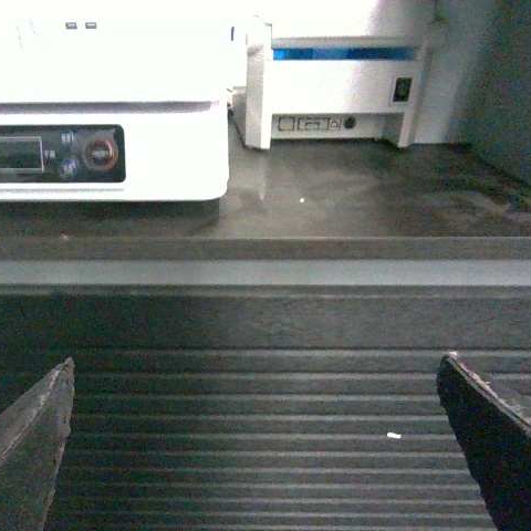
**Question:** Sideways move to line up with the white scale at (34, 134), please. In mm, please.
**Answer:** Estimate: 120 mm left.

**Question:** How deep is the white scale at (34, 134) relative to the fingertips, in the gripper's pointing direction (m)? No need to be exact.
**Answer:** Roughly 0.21 m.

